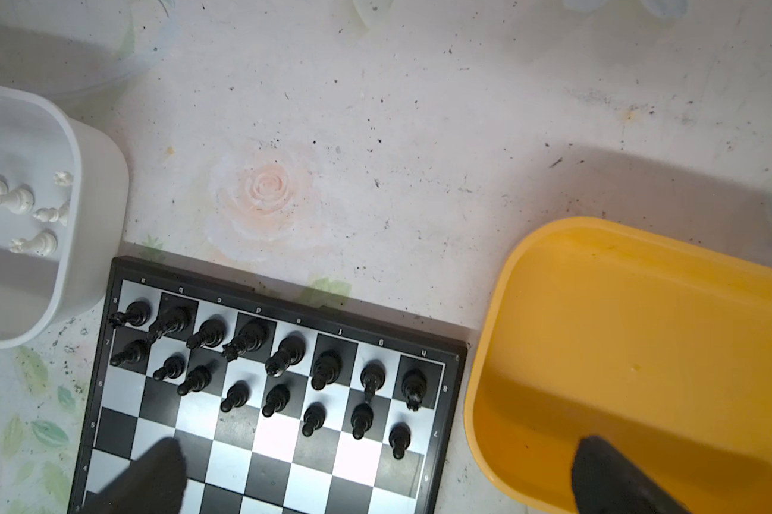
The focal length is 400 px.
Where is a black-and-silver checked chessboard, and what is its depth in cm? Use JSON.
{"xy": [289, 498], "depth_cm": 30.1}
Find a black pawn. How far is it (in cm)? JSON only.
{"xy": [316, 414], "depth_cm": 29.3}
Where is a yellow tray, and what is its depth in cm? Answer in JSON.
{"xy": [760, 384], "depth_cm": 28.1}
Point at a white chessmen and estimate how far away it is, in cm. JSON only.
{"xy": [43, 243], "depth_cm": 32.5}
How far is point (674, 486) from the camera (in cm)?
28.3
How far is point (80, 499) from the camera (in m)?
0.319
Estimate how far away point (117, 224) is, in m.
0.316
